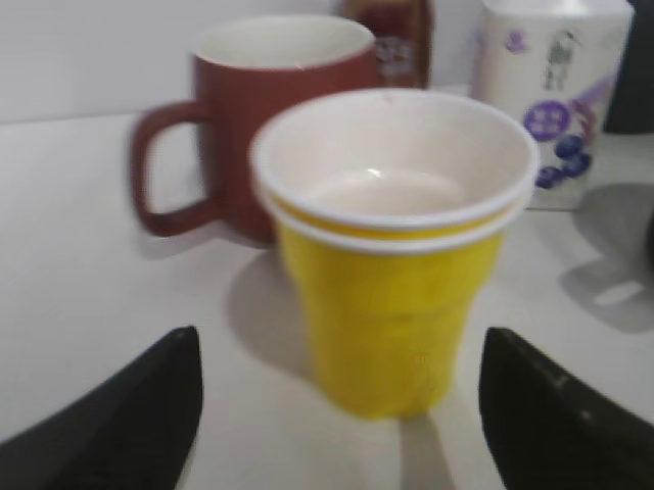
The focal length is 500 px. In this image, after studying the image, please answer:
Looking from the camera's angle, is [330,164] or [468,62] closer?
[330,164]

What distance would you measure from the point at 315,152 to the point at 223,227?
0.103m

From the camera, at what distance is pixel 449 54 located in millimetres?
402

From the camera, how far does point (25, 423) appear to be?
0.523ft

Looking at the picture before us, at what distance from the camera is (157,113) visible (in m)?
0.196

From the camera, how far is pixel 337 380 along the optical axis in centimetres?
15.1

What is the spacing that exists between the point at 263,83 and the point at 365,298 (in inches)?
4.07

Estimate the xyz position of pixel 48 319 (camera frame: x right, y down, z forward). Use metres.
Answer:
(-0.108, 0.035, 0.197)

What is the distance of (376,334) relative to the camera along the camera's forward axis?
0.128m

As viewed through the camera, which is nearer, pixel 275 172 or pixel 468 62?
pixel 275 172

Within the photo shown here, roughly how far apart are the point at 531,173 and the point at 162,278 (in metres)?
0.155

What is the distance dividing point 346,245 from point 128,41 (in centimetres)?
33.0

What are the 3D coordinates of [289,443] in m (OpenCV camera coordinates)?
(-0.011, 0.064, 0.149)

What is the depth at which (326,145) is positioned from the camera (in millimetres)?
154

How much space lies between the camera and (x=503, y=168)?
132mm

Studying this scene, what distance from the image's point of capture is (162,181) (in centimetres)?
28.6

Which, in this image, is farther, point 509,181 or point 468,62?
point 468,62
